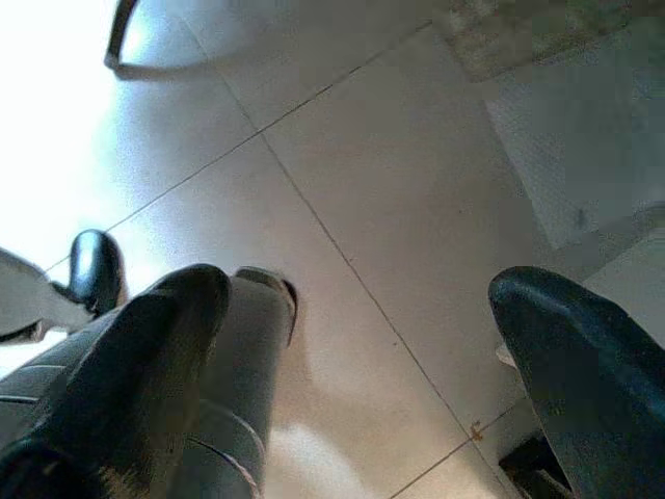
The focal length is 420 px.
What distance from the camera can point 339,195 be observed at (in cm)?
63.6

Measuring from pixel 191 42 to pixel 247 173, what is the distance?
0.703 ft

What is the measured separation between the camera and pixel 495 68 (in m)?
0.663

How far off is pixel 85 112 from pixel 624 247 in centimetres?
84.6

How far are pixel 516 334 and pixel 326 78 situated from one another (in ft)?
2.022

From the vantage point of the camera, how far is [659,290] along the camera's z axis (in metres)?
0.503

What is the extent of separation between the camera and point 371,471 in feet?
2.057

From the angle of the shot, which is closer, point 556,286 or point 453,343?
point 556,286

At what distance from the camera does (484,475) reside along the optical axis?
0.635 meters

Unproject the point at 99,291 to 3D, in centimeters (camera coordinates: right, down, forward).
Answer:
(-32.4, 6.7, 58.9)

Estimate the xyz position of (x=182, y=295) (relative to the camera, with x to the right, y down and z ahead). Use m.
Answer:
(-0.028, 0.010, 0.080)

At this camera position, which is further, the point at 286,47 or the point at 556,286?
the point at 286,47

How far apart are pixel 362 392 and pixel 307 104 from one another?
1.450 ft

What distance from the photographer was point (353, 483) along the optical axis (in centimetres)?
62.5

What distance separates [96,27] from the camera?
2.044ft

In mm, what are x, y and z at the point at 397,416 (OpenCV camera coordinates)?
(101, 259, 631)

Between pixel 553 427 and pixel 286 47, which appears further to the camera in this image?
pixel 286 47

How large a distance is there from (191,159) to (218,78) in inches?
5.08

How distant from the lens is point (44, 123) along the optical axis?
61.8cm

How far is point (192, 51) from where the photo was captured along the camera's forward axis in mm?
630

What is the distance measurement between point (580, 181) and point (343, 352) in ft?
1.500
